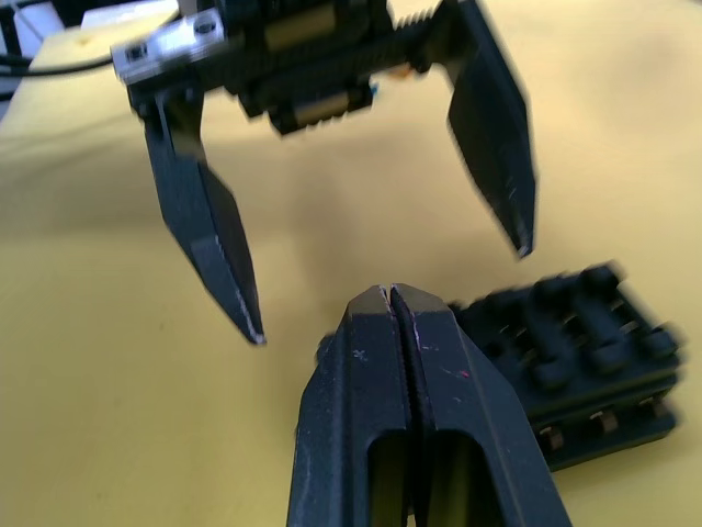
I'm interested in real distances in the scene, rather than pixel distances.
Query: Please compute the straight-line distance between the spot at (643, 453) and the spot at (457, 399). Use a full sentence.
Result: The straight-line distance between the spot at (643, 453) and the spot at (457, 399) is 0.113 metres.
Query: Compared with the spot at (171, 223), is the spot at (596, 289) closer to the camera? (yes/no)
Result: no
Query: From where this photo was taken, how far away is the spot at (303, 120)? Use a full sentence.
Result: The distance between the camera and the spot at (303, 120) comes out to 0.165 metres.
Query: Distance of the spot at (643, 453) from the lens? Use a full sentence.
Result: The spot at (643, 453) has a depth from the camera of 0.133 metres.
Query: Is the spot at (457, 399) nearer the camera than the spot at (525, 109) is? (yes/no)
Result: yes
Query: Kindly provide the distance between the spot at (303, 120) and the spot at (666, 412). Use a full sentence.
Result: Measured in 3D, the distance from the spot at (303, 120) to the spot at (666, 412) is 0.157 metres.
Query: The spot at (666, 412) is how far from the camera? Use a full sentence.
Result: From the viewpoint of this photo, the spot at (666, 412) is 0.133 metres away.
